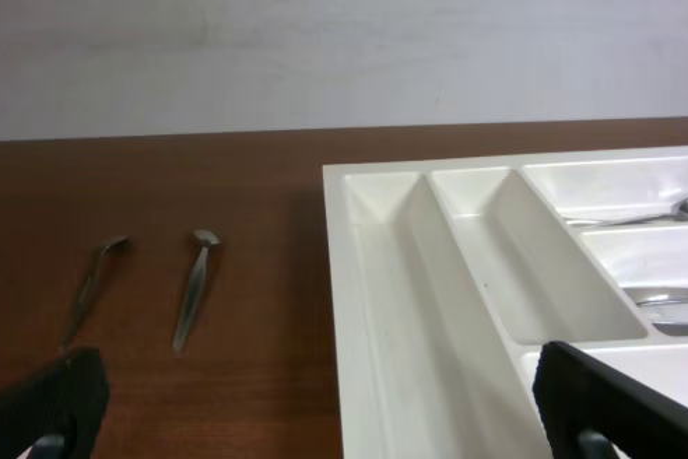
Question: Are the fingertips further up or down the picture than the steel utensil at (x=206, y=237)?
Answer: Down.

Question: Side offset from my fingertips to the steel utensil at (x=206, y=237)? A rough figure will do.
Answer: Left by 4 inches.

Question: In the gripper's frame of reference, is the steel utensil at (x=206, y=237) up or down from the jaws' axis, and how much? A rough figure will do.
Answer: Down by 5 inches.

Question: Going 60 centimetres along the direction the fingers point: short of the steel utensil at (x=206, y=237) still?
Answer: Nope.

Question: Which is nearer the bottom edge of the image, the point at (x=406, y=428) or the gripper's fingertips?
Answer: The point at (x=406, y=428).

